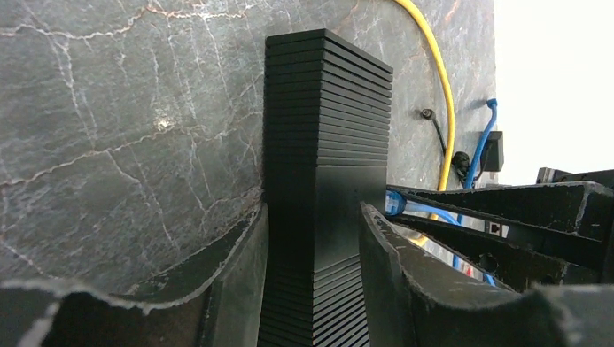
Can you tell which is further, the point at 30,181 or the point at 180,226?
the point at 180,226

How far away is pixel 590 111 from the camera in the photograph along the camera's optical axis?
58.5cm

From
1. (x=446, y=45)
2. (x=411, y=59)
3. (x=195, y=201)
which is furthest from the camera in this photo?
(x=446, y=45)

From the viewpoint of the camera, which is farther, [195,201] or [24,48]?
[195,201]

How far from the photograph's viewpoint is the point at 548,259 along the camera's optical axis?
15.1 cm

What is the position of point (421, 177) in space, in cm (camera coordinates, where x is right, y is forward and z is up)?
(9.5, 31.8, -0.3)

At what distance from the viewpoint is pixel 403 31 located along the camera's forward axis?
0.899 ft

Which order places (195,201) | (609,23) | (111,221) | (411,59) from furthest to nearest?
(609,23) → (411,59) → (195,201) → (111,221)

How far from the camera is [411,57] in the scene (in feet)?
0.944

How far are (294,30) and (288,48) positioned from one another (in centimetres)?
2.3

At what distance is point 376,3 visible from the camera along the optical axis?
0.235 metres

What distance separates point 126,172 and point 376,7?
0.188 metres

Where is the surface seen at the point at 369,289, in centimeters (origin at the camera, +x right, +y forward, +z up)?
(1.9, 11.3, -3.4)

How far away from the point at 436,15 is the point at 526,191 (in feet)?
0.738

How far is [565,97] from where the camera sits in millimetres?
595

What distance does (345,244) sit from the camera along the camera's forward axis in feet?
0.532

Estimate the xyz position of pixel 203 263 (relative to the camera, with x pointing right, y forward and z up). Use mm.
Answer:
(-24, 89, -21)

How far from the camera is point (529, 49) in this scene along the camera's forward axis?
0.597 m

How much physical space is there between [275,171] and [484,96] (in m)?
0.480

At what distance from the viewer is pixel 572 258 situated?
15.2 cm

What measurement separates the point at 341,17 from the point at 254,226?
0.436 ft

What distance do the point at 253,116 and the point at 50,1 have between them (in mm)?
74
